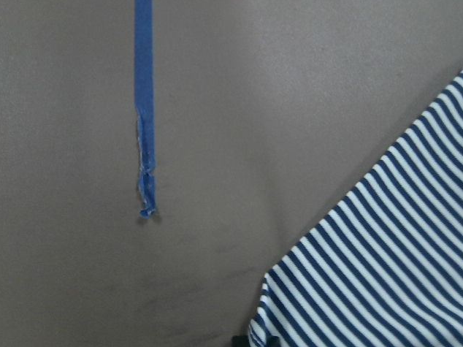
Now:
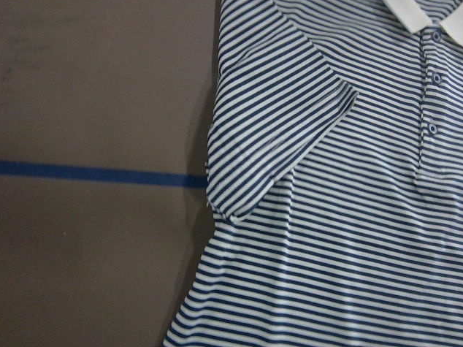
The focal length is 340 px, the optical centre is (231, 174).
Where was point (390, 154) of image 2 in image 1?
out of view
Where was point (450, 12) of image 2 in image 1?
out of view
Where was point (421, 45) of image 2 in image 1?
out of view
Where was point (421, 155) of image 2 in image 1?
out of view
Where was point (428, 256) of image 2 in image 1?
out of view
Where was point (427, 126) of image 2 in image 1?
out of view
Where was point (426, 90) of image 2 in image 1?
out of view
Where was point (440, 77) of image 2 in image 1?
out of view
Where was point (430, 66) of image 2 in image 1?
out of view
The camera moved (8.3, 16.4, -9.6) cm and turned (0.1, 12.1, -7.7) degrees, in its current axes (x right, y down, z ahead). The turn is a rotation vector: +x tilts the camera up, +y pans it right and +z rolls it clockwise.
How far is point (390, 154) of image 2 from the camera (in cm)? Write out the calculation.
Same point in image 1: out of view, so can't triangulate
Depth ≈ 29.7 cm
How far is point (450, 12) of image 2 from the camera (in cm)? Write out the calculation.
Same point in image 1: out of view, so can't triangulate
Depth ≈ 34.9 cm
